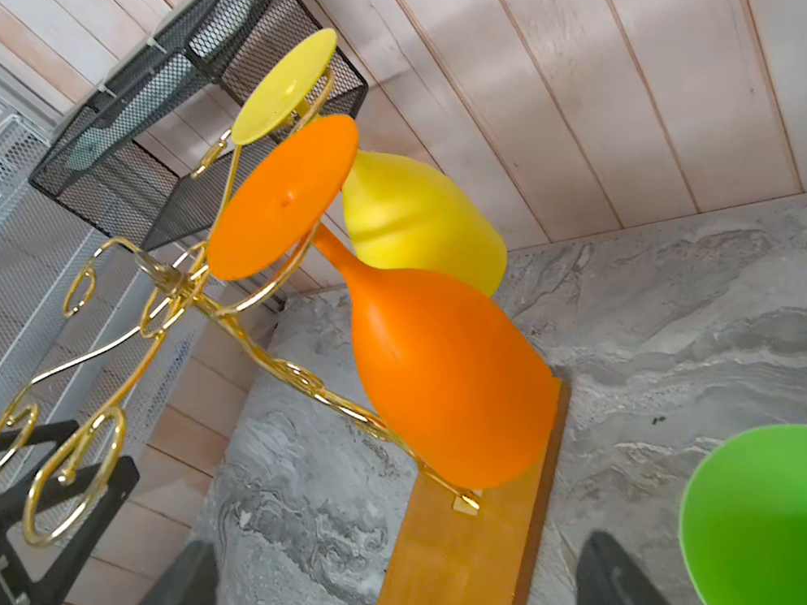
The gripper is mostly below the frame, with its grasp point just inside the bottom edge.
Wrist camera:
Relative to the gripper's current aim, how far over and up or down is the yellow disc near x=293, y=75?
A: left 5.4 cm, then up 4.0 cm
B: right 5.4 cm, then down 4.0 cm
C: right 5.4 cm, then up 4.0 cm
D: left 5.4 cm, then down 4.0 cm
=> A
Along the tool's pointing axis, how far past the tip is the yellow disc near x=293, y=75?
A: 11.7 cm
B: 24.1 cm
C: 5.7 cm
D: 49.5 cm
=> B
